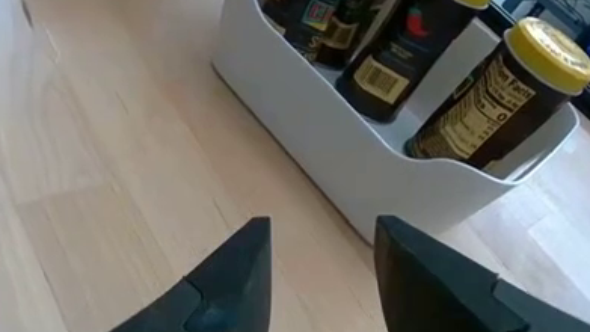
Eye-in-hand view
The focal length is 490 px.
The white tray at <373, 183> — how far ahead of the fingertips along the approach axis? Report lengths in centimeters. 13.0 centimeters
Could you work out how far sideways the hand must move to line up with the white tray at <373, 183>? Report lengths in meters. 0.034 meters to the right
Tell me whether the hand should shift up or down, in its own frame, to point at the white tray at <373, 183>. down
